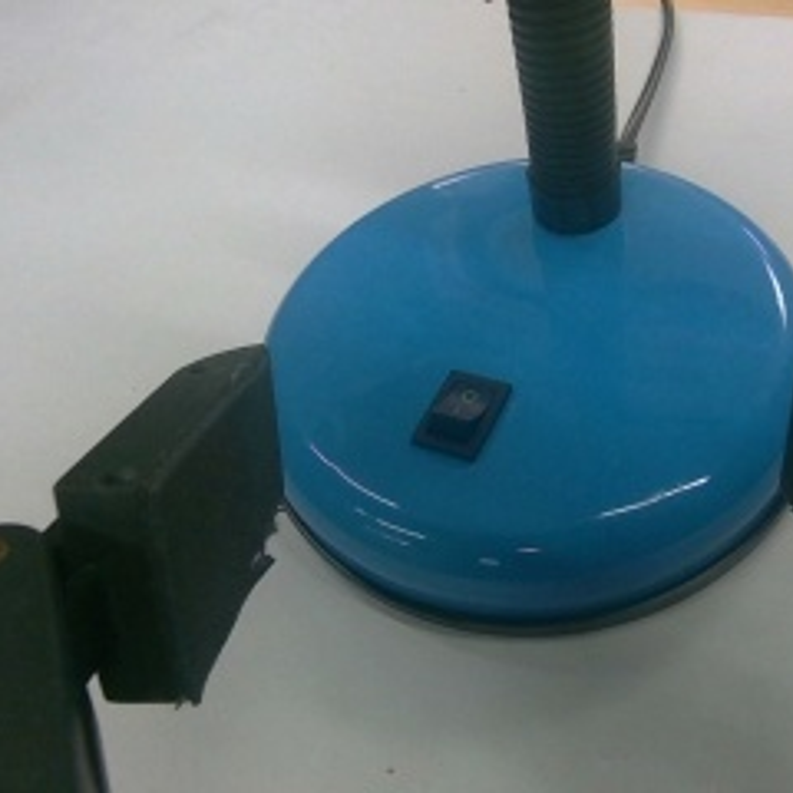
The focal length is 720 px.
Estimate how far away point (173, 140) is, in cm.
30.4
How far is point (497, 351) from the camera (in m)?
0.169
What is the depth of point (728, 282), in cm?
17.5
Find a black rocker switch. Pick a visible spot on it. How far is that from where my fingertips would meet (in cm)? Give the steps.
Where the fingertips would meet: at (538, 437), depth ≈ 11.2 cm
Black rocker switch: at (464, 408), depth ≈ 15.8 cm
Ahead = object depth - fingertip depth = 15.8 - 11.2 = 4.6 cm
Right of the fingertips ≈ -1.3 cm
Down from the fingertips ≈ -0.4 cm
Distance = √(ahead² + right² + down²) = √(4.6² + (-1.3)² + (-0.4)²) = 4.8 cm
